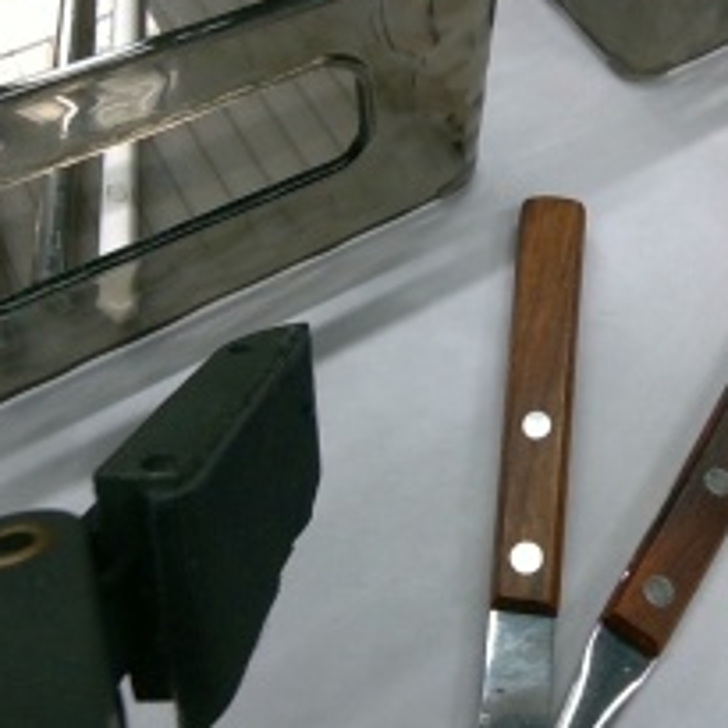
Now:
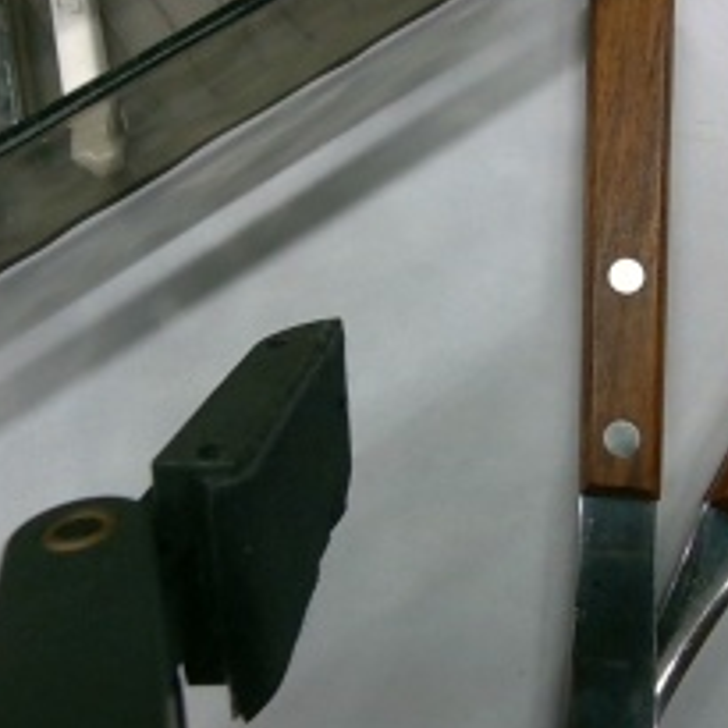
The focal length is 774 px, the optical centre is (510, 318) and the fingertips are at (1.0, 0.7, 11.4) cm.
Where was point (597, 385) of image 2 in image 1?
[509, 511]
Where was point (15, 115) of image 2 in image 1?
[58, 269]
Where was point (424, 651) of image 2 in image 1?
out of view
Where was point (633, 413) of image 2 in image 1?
[538, 536]
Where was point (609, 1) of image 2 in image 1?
[534, 219]
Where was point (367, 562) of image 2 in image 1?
[297, 666]
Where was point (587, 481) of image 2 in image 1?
[496, 595]
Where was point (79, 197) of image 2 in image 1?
[96, 337]
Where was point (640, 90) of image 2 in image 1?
[555, 284]
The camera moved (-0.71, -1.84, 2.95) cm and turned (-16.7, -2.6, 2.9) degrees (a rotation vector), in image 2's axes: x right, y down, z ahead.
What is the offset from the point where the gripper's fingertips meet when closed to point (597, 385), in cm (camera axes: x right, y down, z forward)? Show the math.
Match in image 1: (509, 511)
Lens distortion: small
Without the rotation = (509, 511) rotated by (16.7, 2.6, -2.9) degrees = (548, 281)
Disparity in y = 281 - 385 = -104 px
Pixels from centre = 281 - 318 = -37 px
Depth = (focal length × move down - pixels from centre × move ahead) / disparity = (774 × (-1.84) - (-37) × 2.95) / (-104) = (-1424.16 - (-109.15)) / (-104) = -1315.01 / (-104) = 12.6 cm
Right of the camera = (x - centre x) × depth / focal length = (597 - 510) × 12.6 / 774 = 1.4 cm
Down from the camera = (y - centre y) × depth / focal length = (385 - 318) × 12.6 / 774 = 1.1 cm
Offset = (right, down, depth) - fingertips = (1.4, 1.1, 12.6) - (1.0, 0.7, 11.4) = (0.4, 0.4, 1.2) cm
Between the fingers? maybe
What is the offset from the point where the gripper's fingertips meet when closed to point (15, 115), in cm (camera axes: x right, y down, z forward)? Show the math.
Match in image 1: (58, 269)
Lens distortion: small
Without the rotation = (58, 269) rotated by (16.7, 2.6, -2.9) degrees = (72, 60)
Disparity in x = 72 - 15 = 57 px
Pixels from centre = 72 - 510 = -438 px
Depth = (focal length × move right - pixels from centre × move ahead) / disparity = (774 × (-0.71) - (-438) × 2.95) / 57 = (-549.54 - (-1292.1)) / 57 = 742.56 / 57 = 13.0 cm
Right of the camera = (x - centre x) × depth / focal length = (15 - 510) × 13.0 / 774 = -8.3 cm
Down from the camera = (y - centre y) × depth / focal length = (115 - 318) × 13.0 / 774 = -3.4 cm
Offset = (right, down, depth) - fingertips = (-8.3, -3.4, 13.0) - (1.0, 0.7, 11.4) = (-9.3, -4.1, 1.6) cm
Between the fingers? no
